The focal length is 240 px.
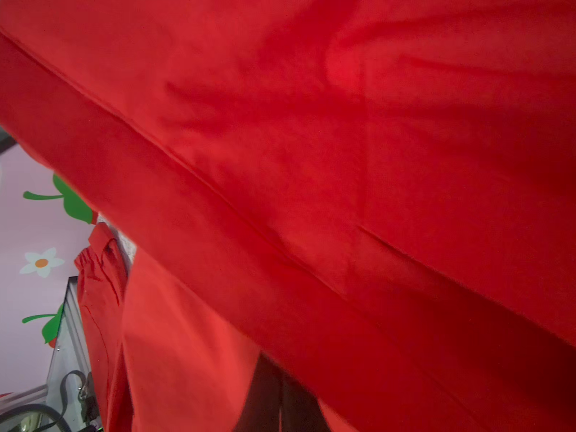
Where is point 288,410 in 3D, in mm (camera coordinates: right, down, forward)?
(0, 47, 63)

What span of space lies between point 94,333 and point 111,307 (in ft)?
0.242

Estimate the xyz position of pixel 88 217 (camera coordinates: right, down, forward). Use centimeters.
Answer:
(-41.8, 0.2, 49.0)

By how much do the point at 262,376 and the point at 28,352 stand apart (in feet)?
2.586

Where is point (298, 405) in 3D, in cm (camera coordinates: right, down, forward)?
(0.3, 4.5, 6.3)

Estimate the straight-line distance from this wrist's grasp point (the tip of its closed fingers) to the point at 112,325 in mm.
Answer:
405

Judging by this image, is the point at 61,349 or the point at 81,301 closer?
the point at 81,301

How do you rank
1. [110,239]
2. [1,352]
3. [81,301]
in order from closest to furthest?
[110,239] < [81,301] < [1,352]

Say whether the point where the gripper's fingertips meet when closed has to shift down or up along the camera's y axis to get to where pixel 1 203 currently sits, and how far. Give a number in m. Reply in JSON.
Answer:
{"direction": "up", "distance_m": 0.069}

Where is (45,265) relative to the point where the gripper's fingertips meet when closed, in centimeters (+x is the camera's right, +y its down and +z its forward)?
(-49.4, 4.4, 38.1)

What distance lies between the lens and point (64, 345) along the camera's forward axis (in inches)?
19.84

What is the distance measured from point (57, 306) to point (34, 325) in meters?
0.053

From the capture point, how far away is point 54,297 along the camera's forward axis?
0.516 metres

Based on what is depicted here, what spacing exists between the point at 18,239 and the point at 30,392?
41.1 cm

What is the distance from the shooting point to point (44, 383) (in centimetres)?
59.2

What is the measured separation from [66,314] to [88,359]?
177 mm

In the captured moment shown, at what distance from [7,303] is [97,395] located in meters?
0.295

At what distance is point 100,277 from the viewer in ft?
1.295

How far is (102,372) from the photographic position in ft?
1.237

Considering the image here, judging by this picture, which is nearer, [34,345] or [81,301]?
[81,301]

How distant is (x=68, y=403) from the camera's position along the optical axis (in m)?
0.429

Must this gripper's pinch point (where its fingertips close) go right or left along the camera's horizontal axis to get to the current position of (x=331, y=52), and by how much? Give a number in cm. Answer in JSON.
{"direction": "right", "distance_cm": 1.9}

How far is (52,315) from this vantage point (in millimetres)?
530

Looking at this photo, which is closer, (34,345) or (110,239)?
(110,239)

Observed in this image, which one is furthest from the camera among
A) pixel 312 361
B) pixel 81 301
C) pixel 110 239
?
pixel 81 301

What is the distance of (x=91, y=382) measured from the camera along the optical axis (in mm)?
391

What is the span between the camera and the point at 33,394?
0.571 meters
